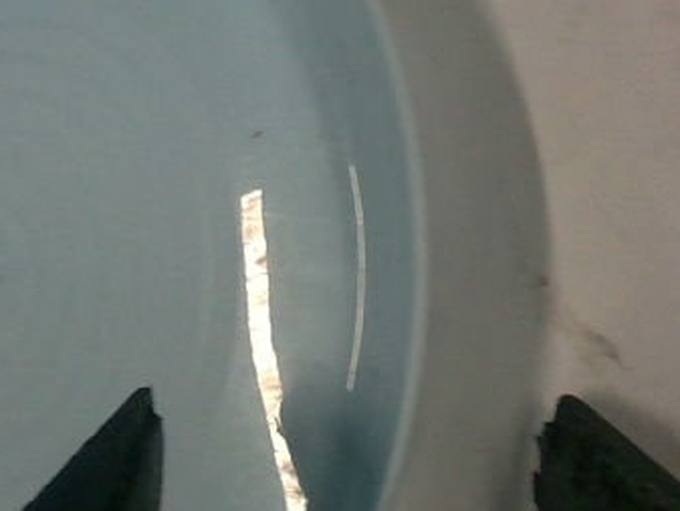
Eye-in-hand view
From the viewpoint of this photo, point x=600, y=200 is 10.5 cm away.
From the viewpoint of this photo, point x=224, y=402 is 12.0 cm away.
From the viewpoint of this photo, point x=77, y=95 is 14.0 cm away.
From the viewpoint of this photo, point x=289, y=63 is 11.9 cm away.
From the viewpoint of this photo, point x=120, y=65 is 13.6 cm away.
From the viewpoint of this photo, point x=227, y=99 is 12.4 cm away.
